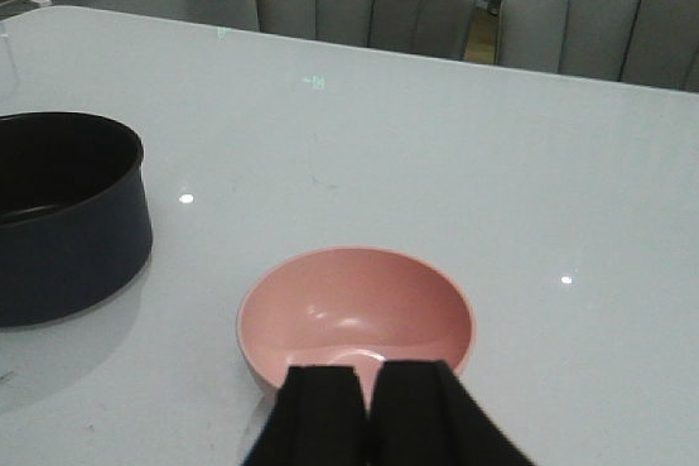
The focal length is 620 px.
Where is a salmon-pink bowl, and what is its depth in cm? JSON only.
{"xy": [350, 306], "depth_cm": 40.9}
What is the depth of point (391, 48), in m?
1.276
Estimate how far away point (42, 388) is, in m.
0.384
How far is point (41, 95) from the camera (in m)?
0.754
